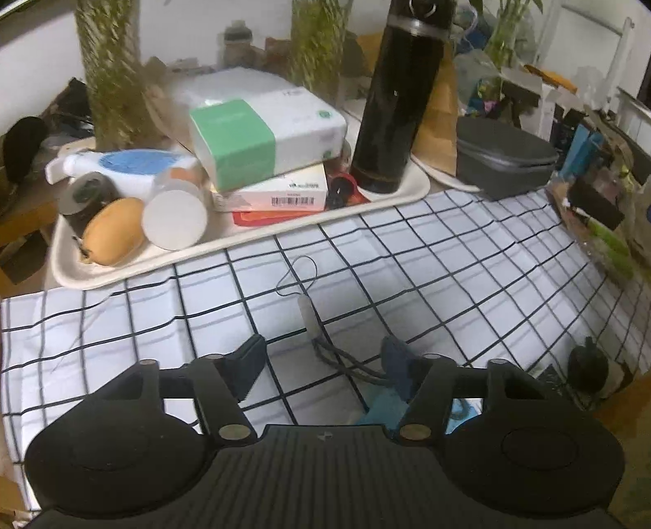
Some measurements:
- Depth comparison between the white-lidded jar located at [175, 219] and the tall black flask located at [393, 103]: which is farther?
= tall black flask
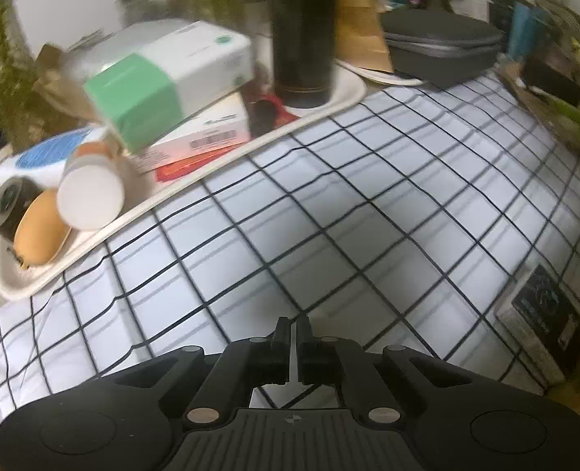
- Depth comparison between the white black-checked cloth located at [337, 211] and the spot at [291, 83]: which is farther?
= spot at [291, 83]
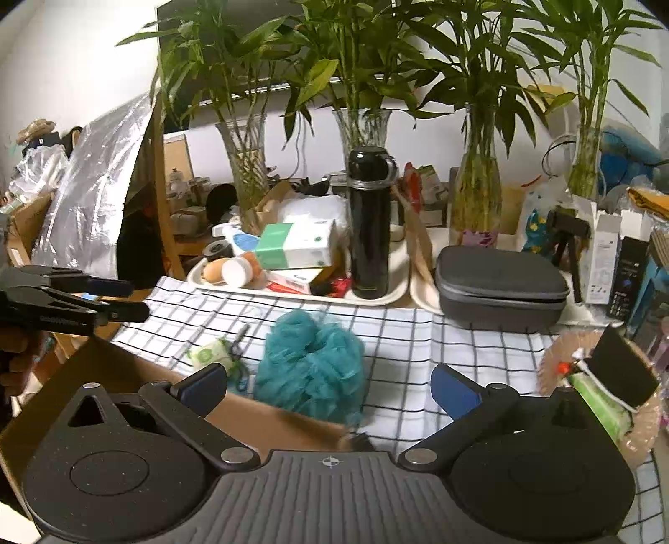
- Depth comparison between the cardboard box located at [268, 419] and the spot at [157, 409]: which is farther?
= cardboard box located at [268, 419]
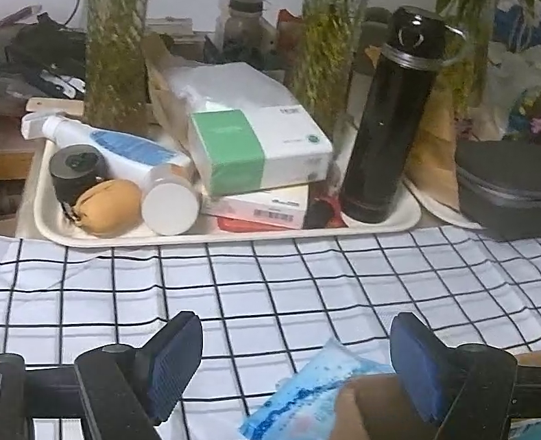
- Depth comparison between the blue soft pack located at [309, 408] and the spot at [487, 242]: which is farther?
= spot at [487, 242]
